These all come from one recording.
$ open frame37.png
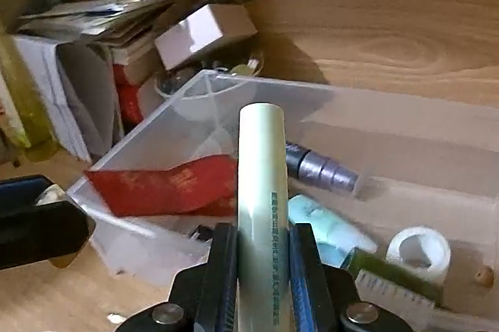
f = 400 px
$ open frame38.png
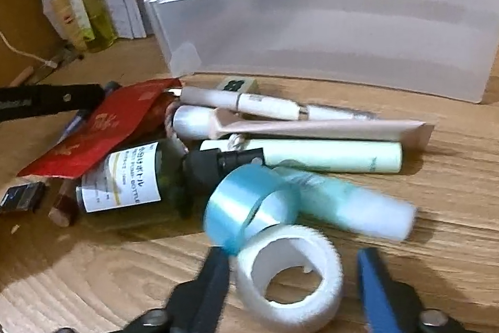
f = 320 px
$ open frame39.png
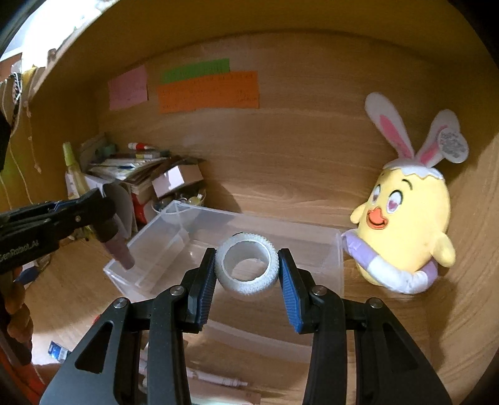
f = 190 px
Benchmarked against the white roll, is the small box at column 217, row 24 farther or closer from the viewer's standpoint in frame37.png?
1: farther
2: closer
1
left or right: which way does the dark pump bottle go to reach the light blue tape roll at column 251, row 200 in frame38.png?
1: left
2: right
2
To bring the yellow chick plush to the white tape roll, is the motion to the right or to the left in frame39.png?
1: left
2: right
1
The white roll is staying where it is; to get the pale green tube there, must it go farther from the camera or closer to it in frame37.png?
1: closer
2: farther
2
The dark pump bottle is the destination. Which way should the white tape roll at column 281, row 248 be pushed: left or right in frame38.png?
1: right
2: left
2
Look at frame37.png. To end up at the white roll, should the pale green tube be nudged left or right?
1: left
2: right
2
